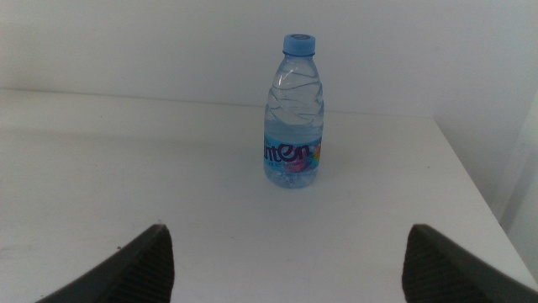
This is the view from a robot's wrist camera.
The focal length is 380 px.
Is the bottle at pixel x=294, y=108 rightward of where the gripper currently is?
Answer: Yes
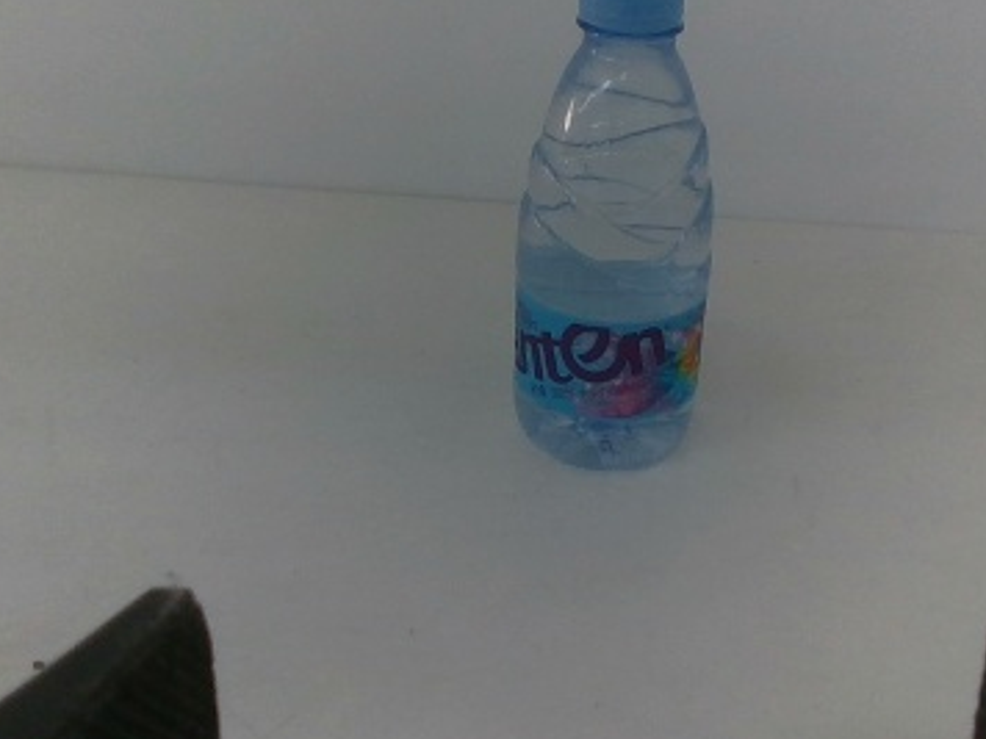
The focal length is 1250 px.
Is the bottle at pixel x=616, y=208 rightward of where the gripper currently is?
Answer: Yes
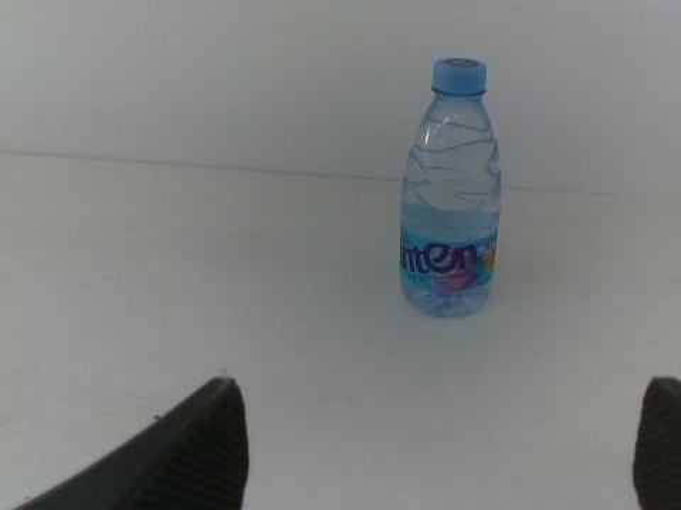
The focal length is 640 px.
Is the bottle at pixel x=451, y=182 rightward of where the gripper currently is?
Answer: Yes
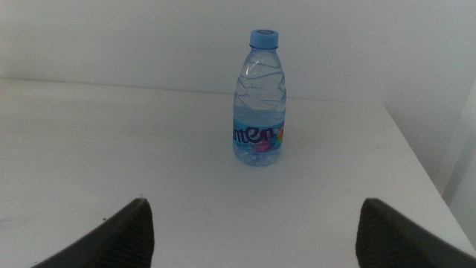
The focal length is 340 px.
Is the bottle at pixel x=260, y=93 rightward of where the gripper currently is?
Answer: Yes
